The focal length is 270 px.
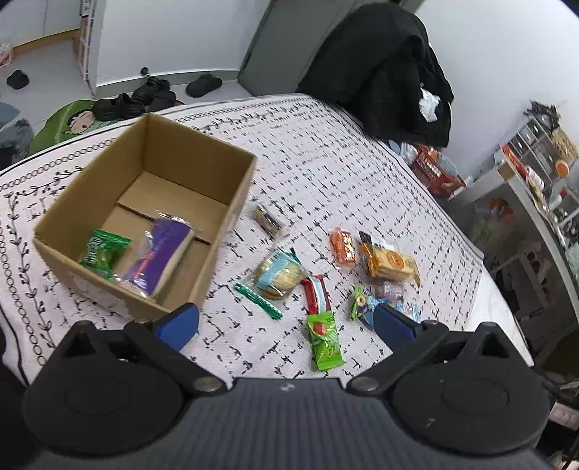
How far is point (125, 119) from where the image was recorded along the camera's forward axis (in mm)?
895

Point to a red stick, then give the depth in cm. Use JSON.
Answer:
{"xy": [315, 293], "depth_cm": 30.0}

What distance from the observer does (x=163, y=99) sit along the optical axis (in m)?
0.995

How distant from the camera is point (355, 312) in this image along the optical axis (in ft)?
1.007

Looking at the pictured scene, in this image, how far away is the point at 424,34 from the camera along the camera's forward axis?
569 millimetres

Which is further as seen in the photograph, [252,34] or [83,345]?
[252,34]

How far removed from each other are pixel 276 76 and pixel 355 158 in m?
1.043

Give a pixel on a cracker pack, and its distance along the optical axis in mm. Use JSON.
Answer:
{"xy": [389, 262], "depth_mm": 332}

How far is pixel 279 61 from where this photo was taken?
3.961 ft

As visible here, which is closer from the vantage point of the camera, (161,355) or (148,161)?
(161,355)

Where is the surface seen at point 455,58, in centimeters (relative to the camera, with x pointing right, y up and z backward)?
(63.1, 68.3, -68.2)

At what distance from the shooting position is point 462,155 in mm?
829

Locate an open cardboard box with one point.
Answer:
[232, 197]

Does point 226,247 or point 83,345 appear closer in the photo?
point 83,345

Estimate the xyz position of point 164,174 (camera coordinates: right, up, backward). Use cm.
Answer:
(-15.8, 8.7, -31.5)

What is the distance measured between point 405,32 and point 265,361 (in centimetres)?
68.7

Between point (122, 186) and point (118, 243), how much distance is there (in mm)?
88

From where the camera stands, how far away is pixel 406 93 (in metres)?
0.573

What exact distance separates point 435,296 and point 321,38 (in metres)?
1.214

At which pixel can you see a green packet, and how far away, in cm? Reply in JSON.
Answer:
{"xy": [102, 253], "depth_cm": 21.2}

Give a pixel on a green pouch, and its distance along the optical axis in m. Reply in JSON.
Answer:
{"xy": [324, 342], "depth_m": 0.259}

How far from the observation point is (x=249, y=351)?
25.0 cm

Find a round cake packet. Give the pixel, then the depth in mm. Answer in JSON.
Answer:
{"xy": [280, 277], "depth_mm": 294}
